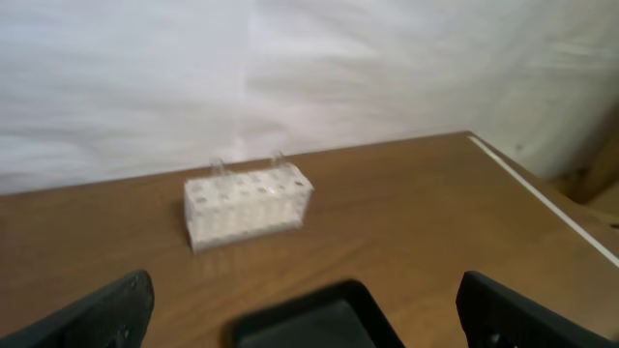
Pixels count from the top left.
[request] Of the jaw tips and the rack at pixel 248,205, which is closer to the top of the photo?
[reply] the rack at pixel 248,205
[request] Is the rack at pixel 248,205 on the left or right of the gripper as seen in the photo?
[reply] left
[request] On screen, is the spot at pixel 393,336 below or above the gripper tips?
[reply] below
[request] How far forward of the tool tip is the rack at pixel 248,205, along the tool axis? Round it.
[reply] 0.31 m
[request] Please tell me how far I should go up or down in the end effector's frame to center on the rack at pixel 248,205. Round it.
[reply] down by 0.17 m
